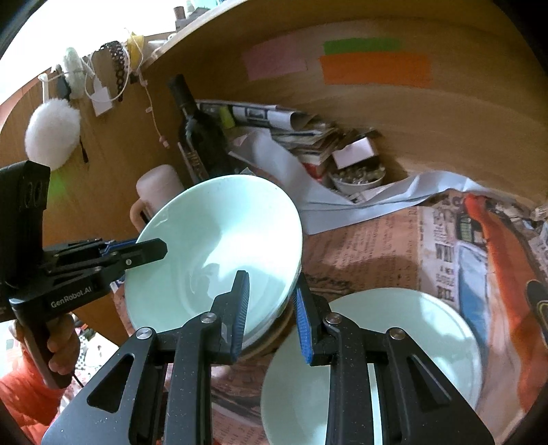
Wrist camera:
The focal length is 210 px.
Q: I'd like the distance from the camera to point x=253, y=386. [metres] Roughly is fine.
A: 0.15 metres
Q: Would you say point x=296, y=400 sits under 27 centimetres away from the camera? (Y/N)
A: Y
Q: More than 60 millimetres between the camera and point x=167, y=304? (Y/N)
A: Y
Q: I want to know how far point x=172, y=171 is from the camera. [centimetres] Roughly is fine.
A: 33 centimetres
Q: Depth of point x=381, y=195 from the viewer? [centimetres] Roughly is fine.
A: 32 centimetres
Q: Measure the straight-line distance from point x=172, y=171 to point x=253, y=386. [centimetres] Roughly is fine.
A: 33 centimetres
